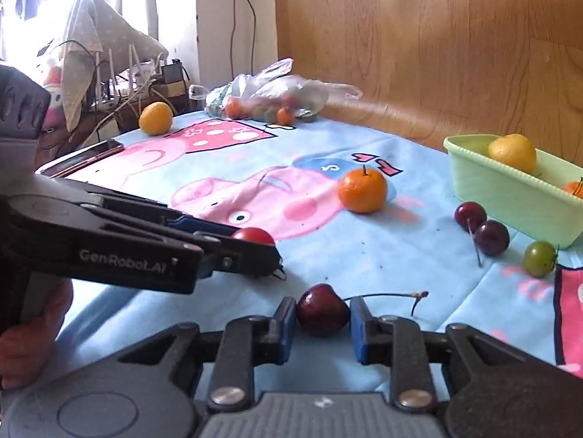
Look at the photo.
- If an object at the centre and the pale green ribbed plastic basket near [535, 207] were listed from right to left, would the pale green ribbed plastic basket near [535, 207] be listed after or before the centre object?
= before
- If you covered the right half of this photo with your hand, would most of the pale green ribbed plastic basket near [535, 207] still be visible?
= no
